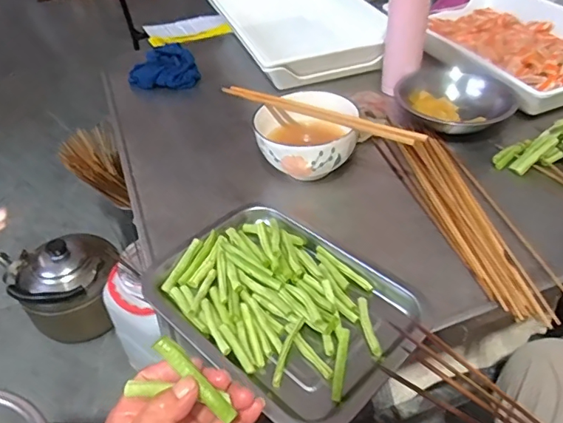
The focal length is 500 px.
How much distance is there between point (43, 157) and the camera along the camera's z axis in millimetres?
1695

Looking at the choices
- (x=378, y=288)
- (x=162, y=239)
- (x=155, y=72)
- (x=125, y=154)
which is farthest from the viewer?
(x=155, y=72)

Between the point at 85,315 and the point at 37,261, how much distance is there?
18.1 centimetres

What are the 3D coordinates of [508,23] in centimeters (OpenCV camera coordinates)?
(39.6, -32.8, 86.6)

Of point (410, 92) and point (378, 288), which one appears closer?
point (378, 288)

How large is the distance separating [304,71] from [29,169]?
1.218 m

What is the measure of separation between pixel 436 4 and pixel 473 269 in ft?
2.388

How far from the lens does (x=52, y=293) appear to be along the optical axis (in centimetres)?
102.5

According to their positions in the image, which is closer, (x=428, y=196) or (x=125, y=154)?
(x=428, y=196)

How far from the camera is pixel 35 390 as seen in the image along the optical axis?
1.041m

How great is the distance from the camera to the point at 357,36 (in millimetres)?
1100

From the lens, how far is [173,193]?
0.630m

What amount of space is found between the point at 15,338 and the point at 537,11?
4.213ft

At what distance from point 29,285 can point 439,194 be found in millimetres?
869

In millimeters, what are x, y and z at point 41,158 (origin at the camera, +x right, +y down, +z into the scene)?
(-822, -180, 1695)

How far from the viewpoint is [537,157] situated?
615 mm

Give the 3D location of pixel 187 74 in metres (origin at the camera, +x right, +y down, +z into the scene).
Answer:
(-0.161, -0.234, 0.846)

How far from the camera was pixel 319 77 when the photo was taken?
822mm

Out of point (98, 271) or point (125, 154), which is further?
point (98, 271)

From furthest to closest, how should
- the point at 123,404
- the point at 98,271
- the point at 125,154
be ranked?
the point at 98,271 → the point at 125,154 → the point at 123,404

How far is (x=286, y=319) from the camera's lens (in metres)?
0.469

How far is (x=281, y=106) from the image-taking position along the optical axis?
0.634 m

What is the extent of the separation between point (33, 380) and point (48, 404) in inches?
3.10
